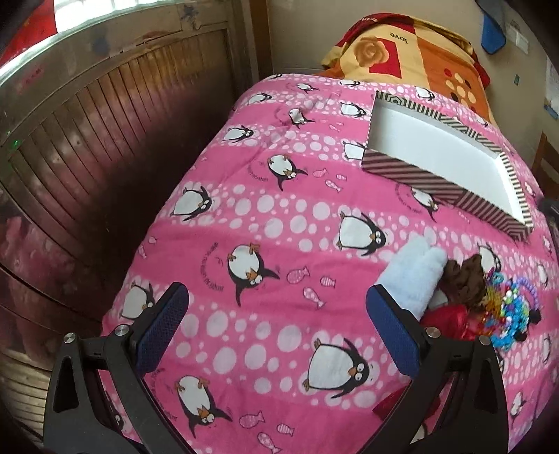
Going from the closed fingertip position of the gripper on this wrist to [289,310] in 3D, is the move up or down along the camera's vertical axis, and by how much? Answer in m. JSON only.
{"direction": "down", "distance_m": 0.033}

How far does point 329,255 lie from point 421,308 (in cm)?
10.0

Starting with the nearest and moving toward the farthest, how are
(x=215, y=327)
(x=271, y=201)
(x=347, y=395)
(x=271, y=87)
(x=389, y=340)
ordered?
(x=389, y=340)
(x=347, y=395)
(x=215, y=327)
(x=271, y=201)
(x=271, y=87)

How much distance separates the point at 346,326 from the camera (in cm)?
15.9

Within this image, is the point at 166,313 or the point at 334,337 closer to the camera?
the point at 166,313

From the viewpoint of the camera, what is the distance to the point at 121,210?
29.7cm

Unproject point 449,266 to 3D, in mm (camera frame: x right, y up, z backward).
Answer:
(153, -34, -144)

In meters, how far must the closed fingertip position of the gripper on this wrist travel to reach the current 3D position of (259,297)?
0.056

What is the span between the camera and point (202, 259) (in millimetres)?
203

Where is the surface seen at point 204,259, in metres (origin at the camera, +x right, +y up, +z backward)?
(-0.070, -0.030, -0.203)

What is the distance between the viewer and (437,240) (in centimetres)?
19.5

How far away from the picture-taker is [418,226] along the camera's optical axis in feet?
0.680

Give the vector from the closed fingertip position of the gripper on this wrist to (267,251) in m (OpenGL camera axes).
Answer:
(-0.009, 0.013, -0.073)

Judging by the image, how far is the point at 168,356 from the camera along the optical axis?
0.147 meters

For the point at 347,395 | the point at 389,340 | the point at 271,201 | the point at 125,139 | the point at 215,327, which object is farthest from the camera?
the point at 125,139

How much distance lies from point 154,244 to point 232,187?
11.3 centimetres

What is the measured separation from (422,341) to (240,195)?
0.222m

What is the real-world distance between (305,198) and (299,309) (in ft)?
0.402

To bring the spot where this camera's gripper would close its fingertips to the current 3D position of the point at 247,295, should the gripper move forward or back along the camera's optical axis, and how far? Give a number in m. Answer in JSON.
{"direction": "forward", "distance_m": 0.049}

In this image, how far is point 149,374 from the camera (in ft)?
0.442

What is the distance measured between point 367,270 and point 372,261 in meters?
0.011

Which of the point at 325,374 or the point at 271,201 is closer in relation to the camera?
the point at 325,374

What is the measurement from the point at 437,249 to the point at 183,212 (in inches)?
10.45

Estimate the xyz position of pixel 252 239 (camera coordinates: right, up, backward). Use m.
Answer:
(-0.024, -0.011, -0.211)

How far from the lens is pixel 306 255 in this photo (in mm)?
200

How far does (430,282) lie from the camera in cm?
12.9

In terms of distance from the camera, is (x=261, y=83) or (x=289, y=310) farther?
(x=261, y=83)
